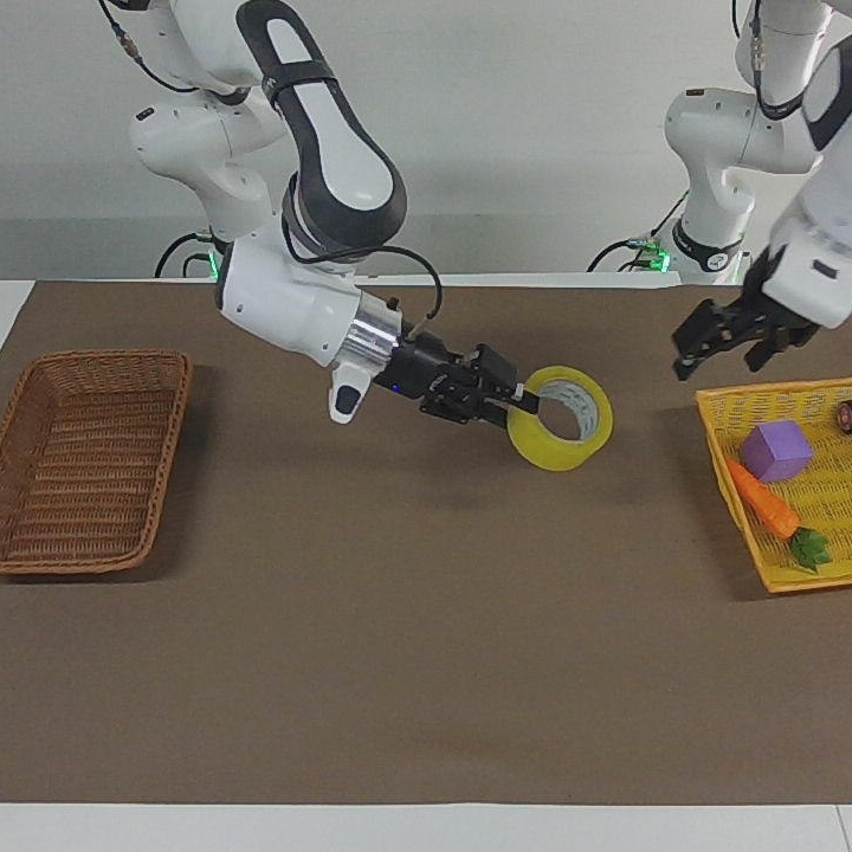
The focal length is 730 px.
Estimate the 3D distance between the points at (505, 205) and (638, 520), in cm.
112.5
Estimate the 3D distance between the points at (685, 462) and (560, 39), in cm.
99.9
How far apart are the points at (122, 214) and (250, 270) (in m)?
1.412
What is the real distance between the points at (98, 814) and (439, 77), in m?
1.469
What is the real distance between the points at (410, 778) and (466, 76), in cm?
140.1
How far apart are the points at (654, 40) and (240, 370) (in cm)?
111.9
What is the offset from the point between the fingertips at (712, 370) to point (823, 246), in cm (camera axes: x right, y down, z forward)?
2.3, -8.2, -18.9
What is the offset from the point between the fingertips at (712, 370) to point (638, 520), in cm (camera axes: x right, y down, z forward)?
-2.4, 18.5, 23.4
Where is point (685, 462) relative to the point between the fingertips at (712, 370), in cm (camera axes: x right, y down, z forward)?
5.7, 10.9, 28.8
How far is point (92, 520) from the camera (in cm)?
95.7
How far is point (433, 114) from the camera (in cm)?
165.8
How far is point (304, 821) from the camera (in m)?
0.771
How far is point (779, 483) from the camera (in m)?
1.000
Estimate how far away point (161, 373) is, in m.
1.073
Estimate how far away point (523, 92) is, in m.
1.623
